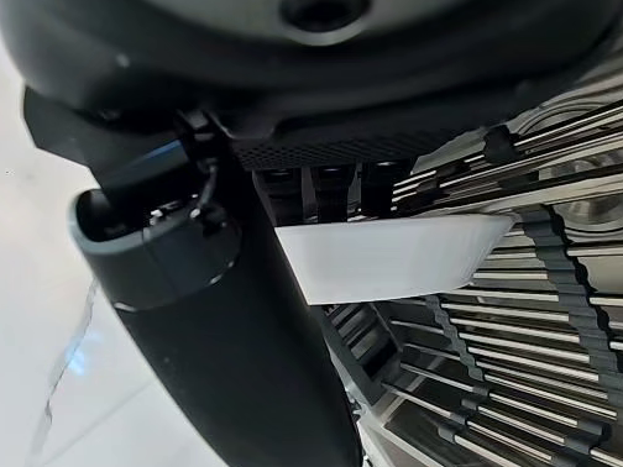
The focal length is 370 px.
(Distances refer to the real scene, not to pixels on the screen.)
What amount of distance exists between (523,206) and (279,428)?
5.17 inches

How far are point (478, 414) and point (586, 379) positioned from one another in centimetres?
8.5

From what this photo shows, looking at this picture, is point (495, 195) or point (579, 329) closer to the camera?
point (495, 195)

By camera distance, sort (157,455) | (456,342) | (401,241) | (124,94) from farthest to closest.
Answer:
(157,455) → (456,342) → (401,241) → (124,94)

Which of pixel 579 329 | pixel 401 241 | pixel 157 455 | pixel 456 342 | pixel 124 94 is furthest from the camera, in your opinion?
pixel 157 455

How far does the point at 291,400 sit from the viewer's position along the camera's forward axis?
66mm

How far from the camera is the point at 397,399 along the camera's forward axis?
0.38 metres

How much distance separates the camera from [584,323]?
7.95 inches

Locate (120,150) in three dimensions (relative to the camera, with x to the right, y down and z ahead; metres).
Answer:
(-0.027, -0.012, 0.052)

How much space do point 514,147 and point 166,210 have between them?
161mm

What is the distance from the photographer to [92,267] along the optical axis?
0.173 feet

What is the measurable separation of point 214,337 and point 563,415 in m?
0.26

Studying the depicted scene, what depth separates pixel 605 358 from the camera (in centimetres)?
20.4

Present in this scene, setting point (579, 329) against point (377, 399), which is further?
point (377, 399)

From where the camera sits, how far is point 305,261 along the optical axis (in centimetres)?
14.0

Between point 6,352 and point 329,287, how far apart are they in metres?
0.40

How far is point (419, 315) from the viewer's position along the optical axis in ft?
1.09

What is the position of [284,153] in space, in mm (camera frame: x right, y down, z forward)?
(-6, -17, 84)

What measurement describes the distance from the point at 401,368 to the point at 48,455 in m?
0.39

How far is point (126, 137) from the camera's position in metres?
0.05

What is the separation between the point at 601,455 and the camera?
209mm

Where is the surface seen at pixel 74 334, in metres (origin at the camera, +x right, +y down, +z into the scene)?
(-0.261, 0.111, 0.384)

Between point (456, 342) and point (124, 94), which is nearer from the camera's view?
point (124, 94)
